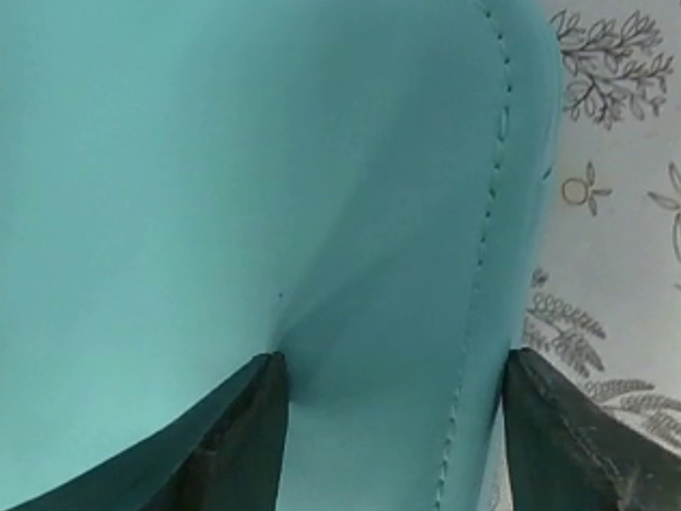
the depth at the spot at (x=110, y=318)?
15.5 centimeters from the camera.

Tell me the distance from the viewpoint to the spot at (x=37, y=35).
Roughly 14.7 centimeters from the viewpoint.

Does the spot at (x=218, y=488) lie farther from the camera than the spot at (x=388, y=494)?
no

Which of the two, the spot at (x=91, y=408) or the spot at (x=492, y=285), is further from the camera?
The spot at (x=91, y=408) is more distant.

What depth would a depth sensor at the camera report for the spot at (x=481, y=29)?
12.0 centimeters, roughly.

If I drew a straight line from the spot at (x=110, y=318) to the spot at (x=481, y=29), how long would it be?
Somewhere around 8.3 centimeters.

What is the true 3D distance from the spot at (x=37, y=35) to the spot at (x=388, y=494)?
Approximately 9.9 centimeters.

